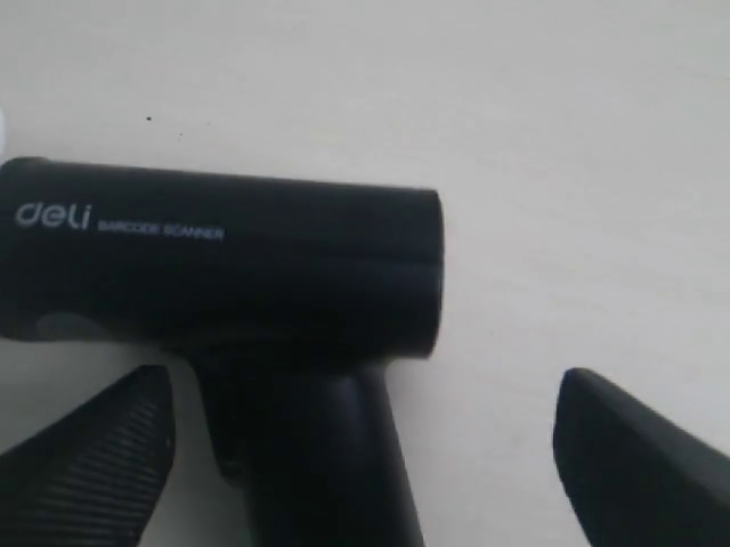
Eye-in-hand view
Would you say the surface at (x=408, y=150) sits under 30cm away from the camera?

Yes

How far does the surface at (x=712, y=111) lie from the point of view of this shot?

19.2cm

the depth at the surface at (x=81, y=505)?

7.5cm

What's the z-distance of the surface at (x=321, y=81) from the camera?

20.2cm

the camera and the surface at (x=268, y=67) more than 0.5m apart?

No

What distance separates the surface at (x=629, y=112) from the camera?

19.3cm

